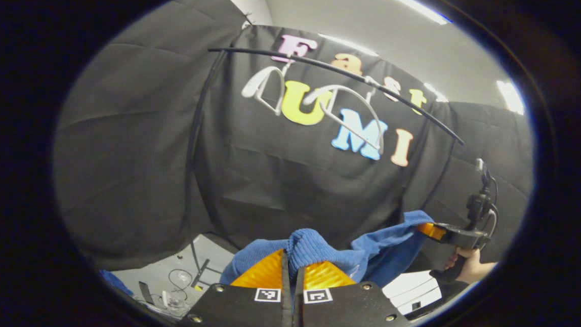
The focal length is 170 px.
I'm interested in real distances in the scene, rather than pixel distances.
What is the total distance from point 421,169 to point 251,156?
1381mm

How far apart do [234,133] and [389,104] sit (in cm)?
121.7

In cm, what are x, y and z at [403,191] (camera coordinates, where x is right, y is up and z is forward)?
(102.2, -27.7, 117.8)

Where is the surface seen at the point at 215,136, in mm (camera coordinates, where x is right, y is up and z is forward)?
(-499, 202, 979)

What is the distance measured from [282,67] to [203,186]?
44.72 inches

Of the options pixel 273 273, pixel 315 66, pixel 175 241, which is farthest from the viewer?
pixel 315 66

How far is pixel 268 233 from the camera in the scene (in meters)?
1.122

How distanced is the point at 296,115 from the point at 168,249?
56.17 inches

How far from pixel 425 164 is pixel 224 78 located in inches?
68.63

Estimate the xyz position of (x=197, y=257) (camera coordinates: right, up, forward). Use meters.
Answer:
(-0.689, -0.785, 0.847)

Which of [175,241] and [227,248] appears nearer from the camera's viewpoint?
[175,241]

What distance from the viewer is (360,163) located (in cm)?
110.5

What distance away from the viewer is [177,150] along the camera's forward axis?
79.3cm

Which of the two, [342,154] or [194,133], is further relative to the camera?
[342,154]

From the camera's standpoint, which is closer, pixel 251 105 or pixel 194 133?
pixel 194 133

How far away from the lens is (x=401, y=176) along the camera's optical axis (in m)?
1.150

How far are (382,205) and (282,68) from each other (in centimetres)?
149.2

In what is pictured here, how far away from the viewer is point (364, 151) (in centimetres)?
109.9

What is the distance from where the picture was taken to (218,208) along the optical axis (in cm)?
108.3

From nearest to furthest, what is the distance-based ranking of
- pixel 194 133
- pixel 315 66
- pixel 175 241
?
1. pixel 194 133
2. pixel 175 241
3. pixel 315 66

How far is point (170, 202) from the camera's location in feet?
2.557

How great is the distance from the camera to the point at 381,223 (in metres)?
1.253

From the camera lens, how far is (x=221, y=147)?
3.266 feet
